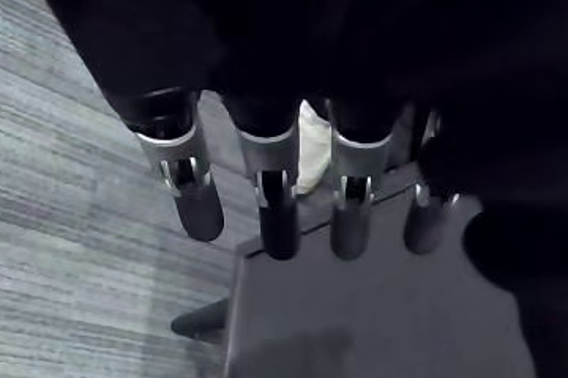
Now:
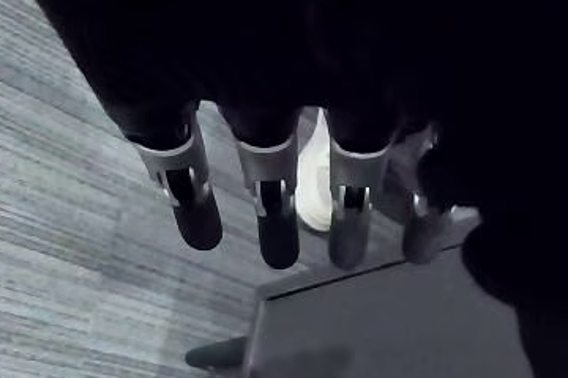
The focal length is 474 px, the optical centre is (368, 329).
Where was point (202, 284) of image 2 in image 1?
[183, 252]
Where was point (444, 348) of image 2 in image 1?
[416, 283]
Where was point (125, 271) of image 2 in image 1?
[105, 242]
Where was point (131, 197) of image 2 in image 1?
[106, 167]
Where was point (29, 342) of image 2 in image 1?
[15, 315]
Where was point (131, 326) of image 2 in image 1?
[115, 297]
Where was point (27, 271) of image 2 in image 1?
[6, 245]
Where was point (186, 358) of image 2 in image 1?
[172, 326]
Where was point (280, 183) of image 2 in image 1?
moved
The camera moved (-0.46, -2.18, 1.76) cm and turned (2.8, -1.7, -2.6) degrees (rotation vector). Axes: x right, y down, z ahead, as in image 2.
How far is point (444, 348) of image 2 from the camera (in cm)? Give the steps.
In image 1: (416, 283)
Lens distortion: small
Without the rotation = (416, 283) rotated by (-2.8, 1.7, 2.6) degrees = (432, 309)
Parallax in y = 309 - 348 = -39 px
Pixels from centre = 309 - 329 = -20 px
Depth = (focal length · move down - pixels from centre · move ahead) / parallax = (474 · (-2.18) - (-20) · 1.76) / (-39) = (-1033.32 - (-35.2)) / (-39) = -998.12 / (-39) = 25.6 cm
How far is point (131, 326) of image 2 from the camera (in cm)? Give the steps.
In image 1: (115, 297)
Lens distortion: small
Without the rotation = (115, 297) rotated by (-2.8, 1.7, 2.6) degrees = (135, 310)
Parallax in y = 310 - 326 = -16 px
Pixels from centre = 310 - 329 = -19 px
Depth = (focal length · move down - pixels from centre · move ahead) / parallax = (474 · (-2.18) - (-19) · 1.76) / (-16) = (-1033.32 - (-33.44)) / (-16) = -999.88 / (-16) = 62.5 cm
